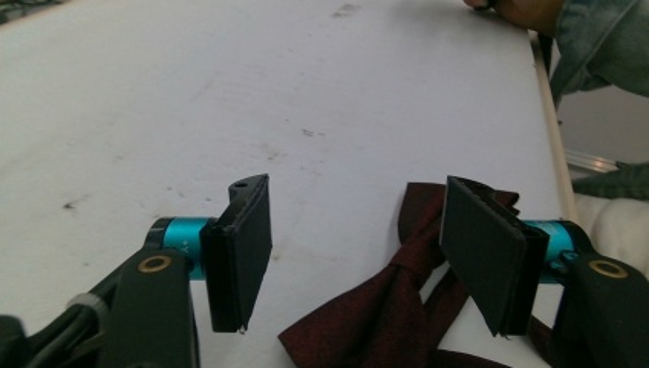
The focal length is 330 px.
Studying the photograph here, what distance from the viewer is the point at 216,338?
138 mm

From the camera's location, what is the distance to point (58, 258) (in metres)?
0.159

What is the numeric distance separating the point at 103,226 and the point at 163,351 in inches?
6.22

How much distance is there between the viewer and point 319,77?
288 mm

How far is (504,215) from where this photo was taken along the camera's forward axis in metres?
0.077

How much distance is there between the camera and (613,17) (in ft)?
1.013

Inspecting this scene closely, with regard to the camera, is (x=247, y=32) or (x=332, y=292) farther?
(x=247, y=32)

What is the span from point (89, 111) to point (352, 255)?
22.0 centimetres

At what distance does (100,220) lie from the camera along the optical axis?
175mm

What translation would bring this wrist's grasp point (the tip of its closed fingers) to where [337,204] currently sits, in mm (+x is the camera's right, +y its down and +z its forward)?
(-2, 4, 76)

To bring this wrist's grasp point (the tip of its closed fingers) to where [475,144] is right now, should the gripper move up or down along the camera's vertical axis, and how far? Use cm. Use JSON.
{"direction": "up", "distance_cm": 3.5}

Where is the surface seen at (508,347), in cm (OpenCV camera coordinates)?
(7.8, 6.9, 13.9)

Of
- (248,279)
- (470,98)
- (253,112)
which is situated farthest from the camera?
(470,98)

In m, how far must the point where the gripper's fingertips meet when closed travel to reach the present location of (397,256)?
0.062

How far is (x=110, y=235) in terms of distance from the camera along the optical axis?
6.67 inches

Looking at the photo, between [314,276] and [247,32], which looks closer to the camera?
[314,276]

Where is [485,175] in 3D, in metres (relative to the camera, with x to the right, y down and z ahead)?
(0.103, -0.005, 0.212)

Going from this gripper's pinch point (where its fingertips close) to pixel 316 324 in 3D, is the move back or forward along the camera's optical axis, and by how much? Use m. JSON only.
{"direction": "forward", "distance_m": 0.025}

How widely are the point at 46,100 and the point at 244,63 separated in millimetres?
153

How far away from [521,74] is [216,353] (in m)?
0.333

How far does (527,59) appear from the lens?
0.331 m

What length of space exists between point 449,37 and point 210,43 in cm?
25.1

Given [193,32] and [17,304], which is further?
[193,32]

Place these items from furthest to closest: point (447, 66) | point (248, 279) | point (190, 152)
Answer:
1. point (447, 66)
2. point (190, 152)
3. point (248, 279)

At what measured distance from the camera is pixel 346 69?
300 millimetres

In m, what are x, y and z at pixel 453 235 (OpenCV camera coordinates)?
(0.038, 0.015, 0.097)

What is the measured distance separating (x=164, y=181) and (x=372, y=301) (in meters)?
0.138
